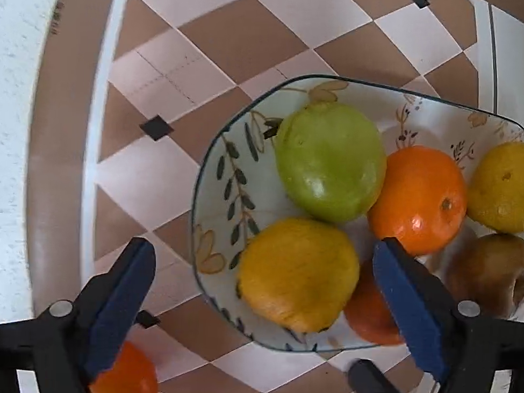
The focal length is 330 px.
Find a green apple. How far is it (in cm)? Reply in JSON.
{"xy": [330, 157], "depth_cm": 13.8}
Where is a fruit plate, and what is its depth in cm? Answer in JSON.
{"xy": [240, 197], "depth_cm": 17.8}
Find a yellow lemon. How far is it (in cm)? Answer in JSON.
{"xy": [300, 267], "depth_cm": 13.4}
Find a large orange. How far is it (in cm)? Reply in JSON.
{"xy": [420, 206], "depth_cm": 15.0}
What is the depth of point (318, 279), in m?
0.133
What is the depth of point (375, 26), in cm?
20.4
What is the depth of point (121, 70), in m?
0.178
